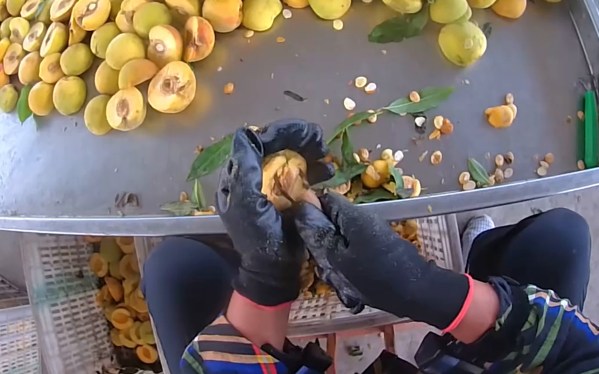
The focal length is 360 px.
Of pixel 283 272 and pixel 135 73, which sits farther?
pixel 135 73

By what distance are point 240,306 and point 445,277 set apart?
0.171 m

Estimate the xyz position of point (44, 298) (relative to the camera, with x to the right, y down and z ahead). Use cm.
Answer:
(-57.7, 28.0, 64.5)

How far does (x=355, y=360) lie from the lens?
0.794m

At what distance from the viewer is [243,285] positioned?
0.974 ft

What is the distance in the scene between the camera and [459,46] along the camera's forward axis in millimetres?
400

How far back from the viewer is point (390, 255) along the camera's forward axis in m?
0.252

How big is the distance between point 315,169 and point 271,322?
0.143 m

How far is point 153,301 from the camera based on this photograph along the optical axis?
357 millimetres

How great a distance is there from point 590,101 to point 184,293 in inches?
23.08

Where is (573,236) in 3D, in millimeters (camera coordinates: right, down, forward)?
(289, 62, 294)

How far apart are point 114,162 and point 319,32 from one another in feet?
1.135

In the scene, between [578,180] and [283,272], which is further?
[578,180]

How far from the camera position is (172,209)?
447 mm

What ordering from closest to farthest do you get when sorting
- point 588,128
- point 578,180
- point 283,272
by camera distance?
point 283,272
point 578,180
point 588,128

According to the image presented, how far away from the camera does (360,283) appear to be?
0.254m

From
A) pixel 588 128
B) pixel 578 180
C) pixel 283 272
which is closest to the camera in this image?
pixel 283 272

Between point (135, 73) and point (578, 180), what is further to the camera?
point (135, 73)

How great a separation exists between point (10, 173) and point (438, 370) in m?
0.714

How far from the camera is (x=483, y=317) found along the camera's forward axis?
0.784 ft

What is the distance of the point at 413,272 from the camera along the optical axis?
0.249 metres

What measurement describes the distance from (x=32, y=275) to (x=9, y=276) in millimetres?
560

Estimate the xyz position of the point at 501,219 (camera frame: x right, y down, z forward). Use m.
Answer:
(0.501, 0.092, 0.787)
